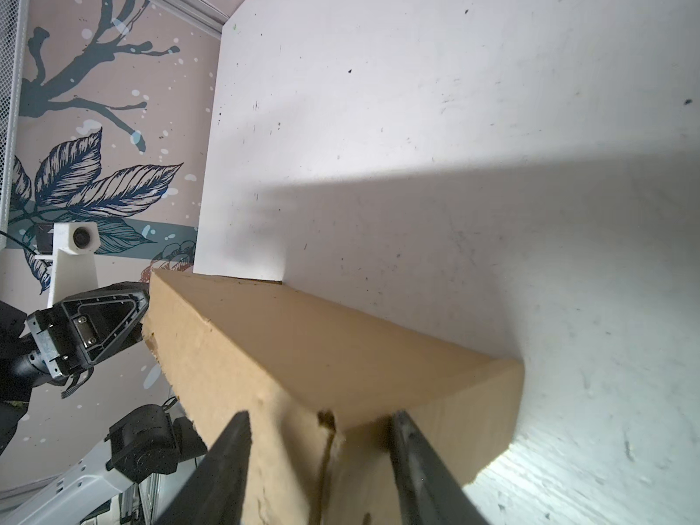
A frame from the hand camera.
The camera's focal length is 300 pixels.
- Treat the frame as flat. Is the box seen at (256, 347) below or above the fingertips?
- above
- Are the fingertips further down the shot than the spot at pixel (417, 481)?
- no
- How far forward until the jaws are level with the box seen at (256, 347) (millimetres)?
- 40 mm
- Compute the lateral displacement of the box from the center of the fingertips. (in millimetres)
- left: 27 mm
